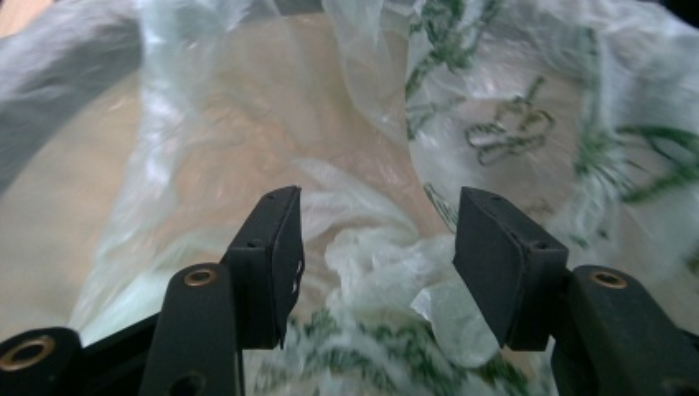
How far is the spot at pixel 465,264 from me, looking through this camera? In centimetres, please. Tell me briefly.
From the viewpoint of this photo, the spot at pixel 465,264 is 10.3 centimetres away.

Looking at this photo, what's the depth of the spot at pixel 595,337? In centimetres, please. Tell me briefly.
Seen from the camera, the spot at pixel 595,337 lies at a depth of 5.8 centimetres.

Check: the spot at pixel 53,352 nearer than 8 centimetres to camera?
Yep.

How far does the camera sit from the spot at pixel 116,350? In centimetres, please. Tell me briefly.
Along the camera's viewing axis, the spot at pixel 116,350 is 6.3 centimetres out.

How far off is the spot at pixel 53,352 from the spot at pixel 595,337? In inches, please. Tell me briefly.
From the spot at pixel 595,337 to the spot at pixel 53,352 it is 3.4 inches.

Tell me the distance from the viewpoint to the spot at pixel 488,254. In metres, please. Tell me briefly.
The spot at pixel 488,254 has a depth from the camera of 0.088 metres.

